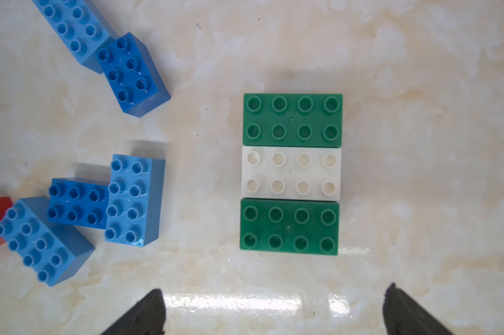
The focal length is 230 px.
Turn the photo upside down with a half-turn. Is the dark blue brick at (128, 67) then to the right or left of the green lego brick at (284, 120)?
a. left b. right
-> b.
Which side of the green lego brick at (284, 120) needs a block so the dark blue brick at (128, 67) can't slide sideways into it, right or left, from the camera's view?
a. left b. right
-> a.
